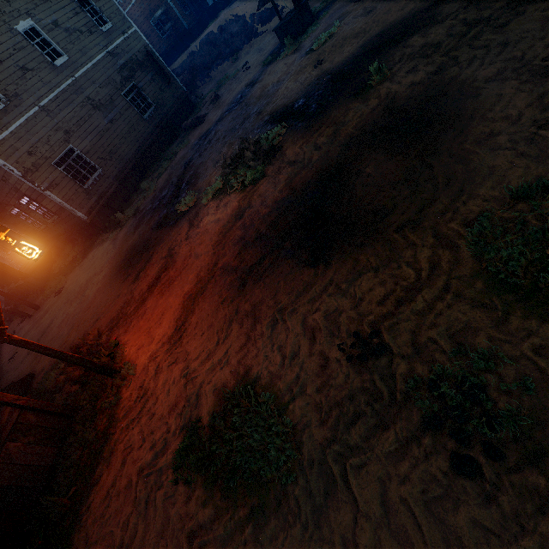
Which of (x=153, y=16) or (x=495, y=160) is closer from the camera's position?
(x=495, y=160)

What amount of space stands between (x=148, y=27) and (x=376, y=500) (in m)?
37.0

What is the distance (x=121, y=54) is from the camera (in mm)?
15508

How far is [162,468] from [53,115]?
15.8 meters

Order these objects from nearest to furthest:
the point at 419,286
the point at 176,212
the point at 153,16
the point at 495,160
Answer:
1. the point at 419,286
2. the point at 495,160
3. the point at 176,212
4. the point at 153,16

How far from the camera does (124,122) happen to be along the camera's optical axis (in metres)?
15.2

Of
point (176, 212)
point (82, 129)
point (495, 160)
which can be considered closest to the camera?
point (495, 160)

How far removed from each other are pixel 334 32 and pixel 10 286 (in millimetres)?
20938

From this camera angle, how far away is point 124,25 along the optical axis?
15891mm

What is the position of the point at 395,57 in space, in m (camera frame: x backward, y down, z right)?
(-6.32, -4.99, 2.78)

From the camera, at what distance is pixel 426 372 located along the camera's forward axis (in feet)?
8.58

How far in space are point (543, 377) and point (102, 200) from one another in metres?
16.3

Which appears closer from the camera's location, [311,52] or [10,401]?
[10,401]

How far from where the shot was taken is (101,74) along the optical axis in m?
14.5

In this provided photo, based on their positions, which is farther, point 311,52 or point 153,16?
point 153,16

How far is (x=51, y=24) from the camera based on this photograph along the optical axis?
12.9 meters

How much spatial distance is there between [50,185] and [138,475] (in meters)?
13.3

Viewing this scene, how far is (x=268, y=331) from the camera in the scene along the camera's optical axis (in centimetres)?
405

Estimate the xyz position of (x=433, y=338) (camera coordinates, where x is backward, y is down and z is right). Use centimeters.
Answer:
(-275, 64, 159)

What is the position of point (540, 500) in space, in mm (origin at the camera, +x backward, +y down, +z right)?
(-1845, 1519, 1790)

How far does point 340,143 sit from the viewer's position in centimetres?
567

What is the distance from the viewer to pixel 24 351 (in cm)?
1072

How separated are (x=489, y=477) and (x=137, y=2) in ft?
122
